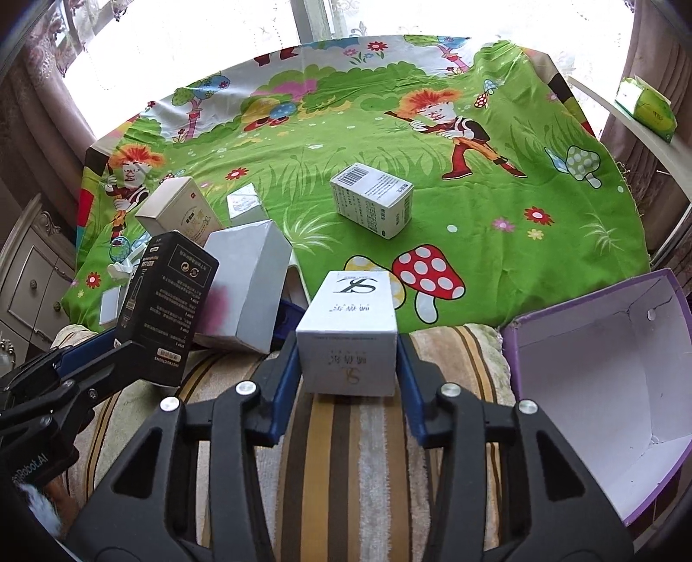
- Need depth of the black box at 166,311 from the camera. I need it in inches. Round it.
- 5 inches from the camera.
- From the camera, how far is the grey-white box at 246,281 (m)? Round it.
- Approximately 0.15 meters.
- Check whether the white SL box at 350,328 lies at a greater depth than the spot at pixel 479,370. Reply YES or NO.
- NO
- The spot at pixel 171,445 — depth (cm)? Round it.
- About 5 centimeters from the camera.
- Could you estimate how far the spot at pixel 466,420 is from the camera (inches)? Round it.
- Roughly 2 inches from the viewpoint.
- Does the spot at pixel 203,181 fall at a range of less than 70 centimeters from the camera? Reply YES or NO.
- YES
